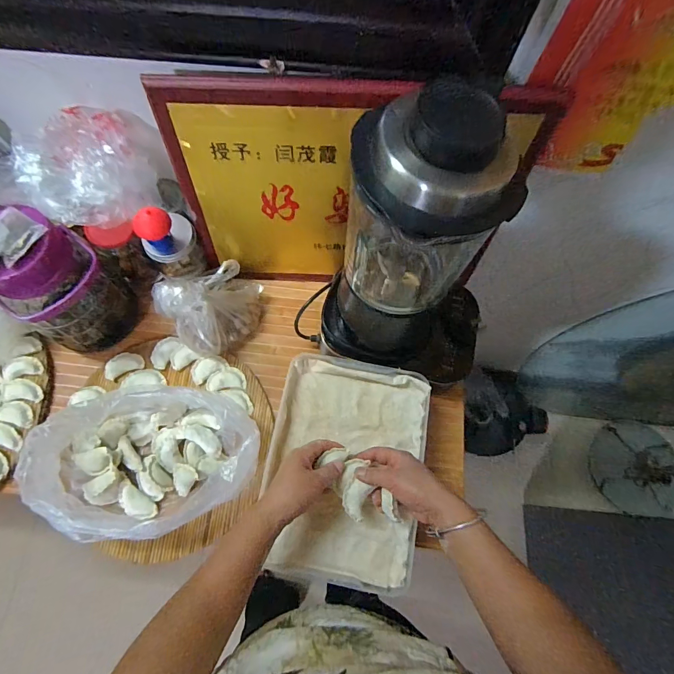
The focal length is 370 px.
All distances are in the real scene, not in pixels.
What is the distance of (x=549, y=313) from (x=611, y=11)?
2.538ft

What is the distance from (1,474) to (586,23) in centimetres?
97.2

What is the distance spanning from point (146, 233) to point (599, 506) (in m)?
1.556

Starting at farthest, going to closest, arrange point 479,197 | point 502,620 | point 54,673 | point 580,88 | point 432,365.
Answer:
point 54,673, point 432,365, point 580,88, point 502,620, point 479,197

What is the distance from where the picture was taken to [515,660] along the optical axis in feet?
1.148

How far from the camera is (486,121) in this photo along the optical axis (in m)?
0.312

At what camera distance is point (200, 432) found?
57.4cm

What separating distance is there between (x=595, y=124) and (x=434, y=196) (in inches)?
12.72

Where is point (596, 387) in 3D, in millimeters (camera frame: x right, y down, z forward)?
(877, 175, 1315)

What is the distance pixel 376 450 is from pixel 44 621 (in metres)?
1.677

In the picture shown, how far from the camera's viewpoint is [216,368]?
644 mm

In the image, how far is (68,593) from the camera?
134.9 centimetres

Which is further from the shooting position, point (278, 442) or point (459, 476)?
point (459, 476)

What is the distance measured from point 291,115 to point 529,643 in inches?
24.35

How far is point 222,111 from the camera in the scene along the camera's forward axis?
0.461 m

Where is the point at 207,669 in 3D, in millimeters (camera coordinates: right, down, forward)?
(-118, 303, 316)

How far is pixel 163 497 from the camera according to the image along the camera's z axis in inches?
22.01

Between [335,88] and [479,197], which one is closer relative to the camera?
[479,197]

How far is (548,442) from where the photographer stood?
4.282ft

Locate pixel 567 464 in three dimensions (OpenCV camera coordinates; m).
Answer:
(0.794, 0.445, 1.319)

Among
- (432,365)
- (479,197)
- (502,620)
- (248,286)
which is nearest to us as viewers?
(479,197)

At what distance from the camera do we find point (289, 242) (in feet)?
2.308

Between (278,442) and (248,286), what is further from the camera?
(248,286)
